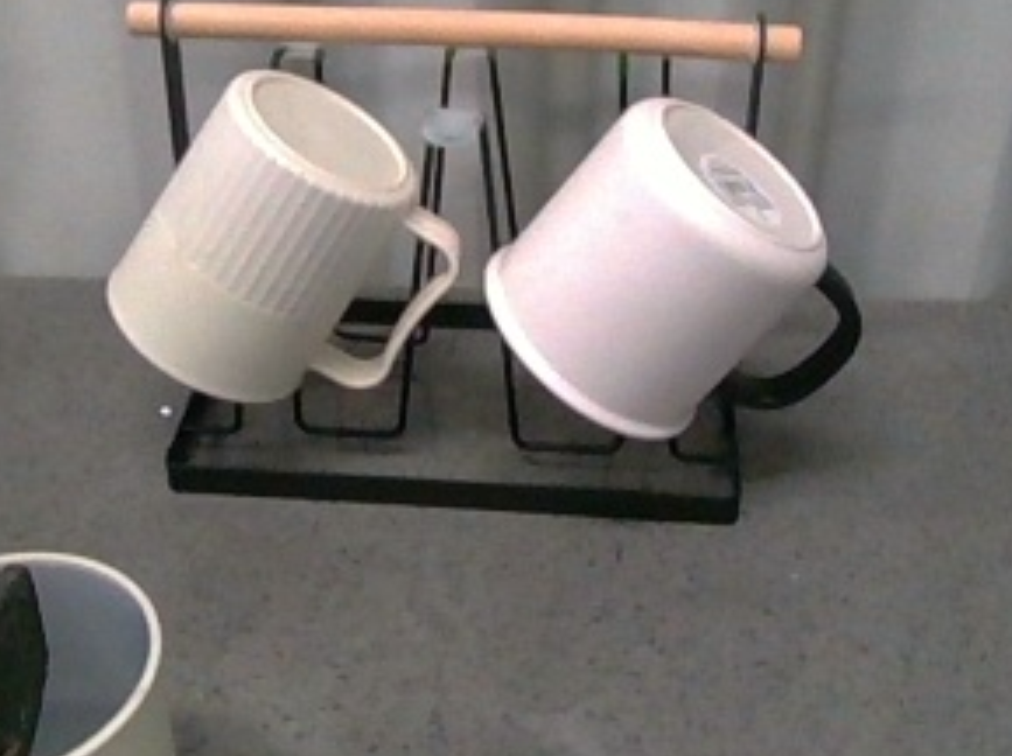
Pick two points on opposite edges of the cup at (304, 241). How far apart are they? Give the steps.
True size ≈ 11.4 cm
Endpoints: (208, 395), (377, 125)
Size in pixels = √((377 - 208)² + (395 - 125)²) = 319 px
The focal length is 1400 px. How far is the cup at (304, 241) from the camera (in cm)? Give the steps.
Depth = focal length × true size / size in pixels = 1400 × 11.4 / 319 = 50.0 cm
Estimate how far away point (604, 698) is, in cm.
46.0
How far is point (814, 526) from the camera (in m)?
0.54
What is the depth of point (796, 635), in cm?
48.6
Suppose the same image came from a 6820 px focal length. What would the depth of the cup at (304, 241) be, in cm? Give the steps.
Depth = focal length × true size / size in pixels = 6820 × 11.4 / 319 = 243.7 cm
